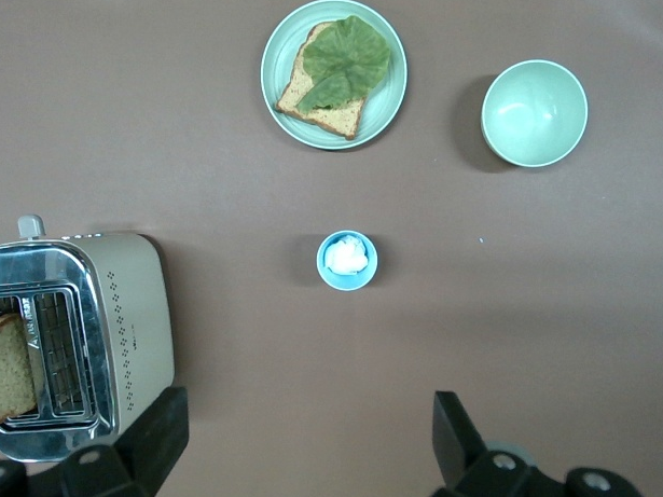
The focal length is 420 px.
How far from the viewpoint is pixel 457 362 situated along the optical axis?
2.033ft

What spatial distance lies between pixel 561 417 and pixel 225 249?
0.566m

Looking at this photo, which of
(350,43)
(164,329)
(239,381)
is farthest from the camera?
(239,381)

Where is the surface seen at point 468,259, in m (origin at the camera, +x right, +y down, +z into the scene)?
(0.200, 0.016, 0.607)

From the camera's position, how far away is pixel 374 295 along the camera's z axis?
2.028 ft

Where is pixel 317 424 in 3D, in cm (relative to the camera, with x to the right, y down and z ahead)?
(-2.2, 27.1, 63.7)

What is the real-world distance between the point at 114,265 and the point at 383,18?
47.1cm

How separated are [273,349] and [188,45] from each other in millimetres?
459

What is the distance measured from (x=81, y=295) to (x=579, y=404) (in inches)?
27.23

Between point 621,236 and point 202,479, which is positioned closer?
point 621,236

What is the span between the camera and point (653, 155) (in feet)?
1.915

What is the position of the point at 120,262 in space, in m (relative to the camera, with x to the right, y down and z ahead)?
(-0.260, 0.017, 0.514)

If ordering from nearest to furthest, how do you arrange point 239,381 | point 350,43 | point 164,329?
point 350,43
point 164,329
point 239,381

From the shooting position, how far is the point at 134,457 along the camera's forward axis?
0.373 ft

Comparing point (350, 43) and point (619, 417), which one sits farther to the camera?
point (619, 417)

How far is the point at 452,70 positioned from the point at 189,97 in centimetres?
37.7

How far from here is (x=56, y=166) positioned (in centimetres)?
62.3

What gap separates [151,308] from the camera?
0.563 meters

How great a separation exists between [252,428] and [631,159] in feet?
2.248

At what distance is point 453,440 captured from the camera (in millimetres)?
122

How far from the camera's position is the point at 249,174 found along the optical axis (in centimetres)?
61.2

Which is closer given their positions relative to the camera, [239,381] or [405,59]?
[405,59]

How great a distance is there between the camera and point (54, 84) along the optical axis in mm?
613
